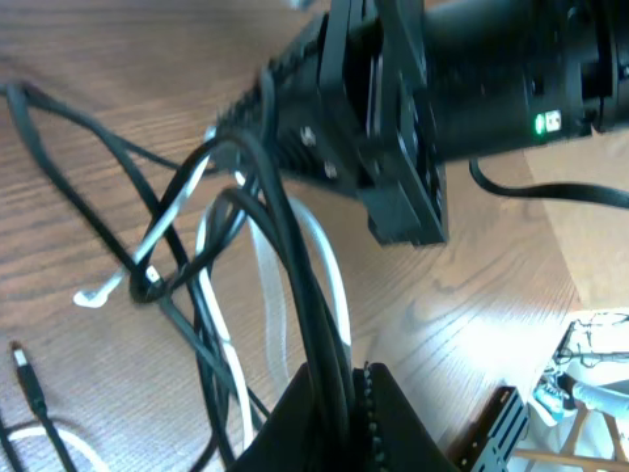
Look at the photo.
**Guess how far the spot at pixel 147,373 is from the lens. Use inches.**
13.3 in.

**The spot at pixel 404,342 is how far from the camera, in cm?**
51.3 cm.

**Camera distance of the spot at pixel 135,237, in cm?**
35.3 cm.

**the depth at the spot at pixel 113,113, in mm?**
361 mm.

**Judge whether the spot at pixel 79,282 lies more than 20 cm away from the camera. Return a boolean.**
True

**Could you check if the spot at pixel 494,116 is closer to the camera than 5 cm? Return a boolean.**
False

